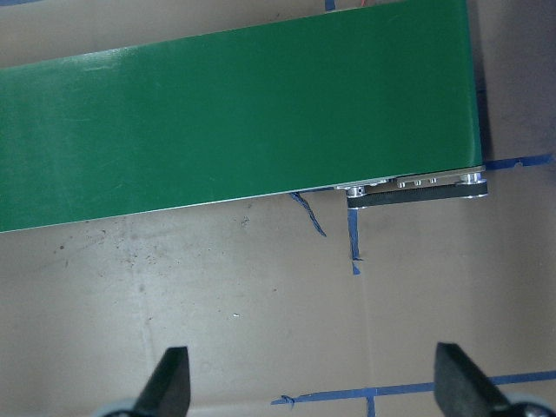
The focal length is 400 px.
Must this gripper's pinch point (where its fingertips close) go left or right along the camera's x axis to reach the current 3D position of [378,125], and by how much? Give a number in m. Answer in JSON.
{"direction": "right", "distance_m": 0.074}

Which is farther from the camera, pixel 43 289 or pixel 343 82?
pixel 43 289

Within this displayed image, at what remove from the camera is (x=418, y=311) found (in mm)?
445

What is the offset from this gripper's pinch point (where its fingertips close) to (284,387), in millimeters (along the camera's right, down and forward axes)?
(-9, 148, 301)

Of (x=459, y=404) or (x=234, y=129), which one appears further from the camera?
(x=234, y=129)

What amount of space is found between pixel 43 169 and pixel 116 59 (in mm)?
125

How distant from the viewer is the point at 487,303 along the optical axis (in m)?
0.44

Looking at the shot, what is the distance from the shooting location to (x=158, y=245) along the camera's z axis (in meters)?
0.45

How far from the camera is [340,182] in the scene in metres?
0.36

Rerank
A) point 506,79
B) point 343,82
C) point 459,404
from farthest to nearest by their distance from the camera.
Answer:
point 506,79 → point 343,82 → point 459,404

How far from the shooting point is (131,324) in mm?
462

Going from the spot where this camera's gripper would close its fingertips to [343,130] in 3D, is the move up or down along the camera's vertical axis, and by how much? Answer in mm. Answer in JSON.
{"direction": "up", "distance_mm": 127}

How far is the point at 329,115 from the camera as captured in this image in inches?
14.17

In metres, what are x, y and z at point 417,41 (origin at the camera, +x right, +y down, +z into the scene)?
(0.117, -0.144, 0.350)

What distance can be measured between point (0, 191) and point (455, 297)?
18.75 inches

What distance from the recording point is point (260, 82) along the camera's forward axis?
360 millimetres

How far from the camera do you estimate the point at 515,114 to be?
1.373 feet

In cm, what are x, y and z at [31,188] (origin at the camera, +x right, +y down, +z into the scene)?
(-23.7, -1.6, 37.8)

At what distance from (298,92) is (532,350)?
0.38m

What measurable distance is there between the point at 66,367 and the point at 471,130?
1.664ft

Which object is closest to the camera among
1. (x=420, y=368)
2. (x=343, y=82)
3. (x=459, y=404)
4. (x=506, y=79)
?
(x=459, y=404)

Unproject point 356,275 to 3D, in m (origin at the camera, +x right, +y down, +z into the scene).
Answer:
(0.081, 0.078, 0.445)

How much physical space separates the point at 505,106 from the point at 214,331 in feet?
1.31

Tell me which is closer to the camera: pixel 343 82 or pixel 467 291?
pixel 343 82

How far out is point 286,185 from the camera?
365mm

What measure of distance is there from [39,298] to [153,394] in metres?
0.43

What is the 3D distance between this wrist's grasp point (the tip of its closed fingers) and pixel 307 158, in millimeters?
228
